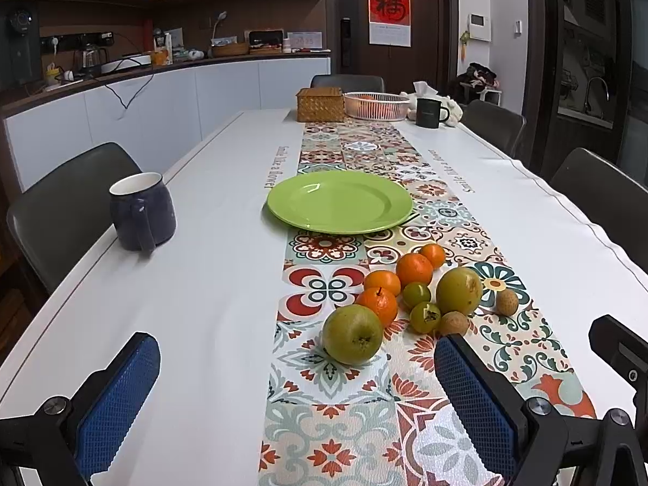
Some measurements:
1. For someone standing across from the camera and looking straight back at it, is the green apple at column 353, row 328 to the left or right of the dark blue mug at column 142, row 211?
left
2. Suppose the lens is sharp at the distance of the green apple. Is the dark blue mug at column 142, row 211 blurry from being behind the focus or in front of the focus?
behind the focus
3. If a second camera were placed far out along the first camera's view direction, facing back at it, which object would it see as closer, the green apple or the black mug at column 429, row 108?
the black mug
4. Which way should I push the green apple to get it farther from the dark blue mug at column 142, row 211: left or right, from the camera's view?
right
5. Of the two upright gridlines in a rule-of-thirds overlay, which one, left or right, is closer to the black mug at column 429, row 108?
right
